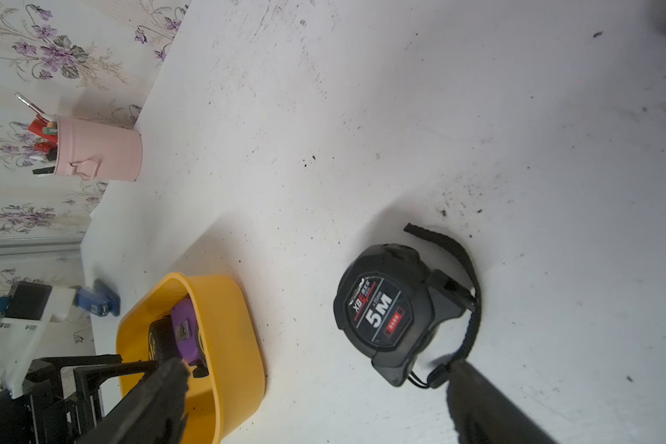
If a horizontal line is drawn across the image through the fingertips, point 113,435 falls below it.
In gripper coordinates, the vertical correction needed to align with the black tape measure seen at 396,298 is 1.3 inches down.
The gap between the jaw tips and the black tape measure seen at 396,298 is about 3.6 inches.
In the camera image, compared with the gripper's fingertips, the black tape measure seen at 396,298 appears higher.
